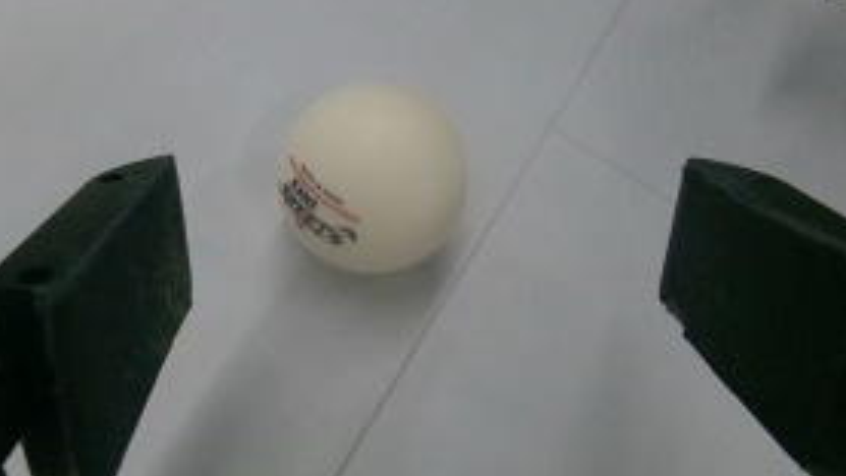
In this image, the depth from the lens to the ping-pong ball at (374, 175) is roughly 12 cm.
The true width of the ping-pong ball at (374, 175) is 4 cm.
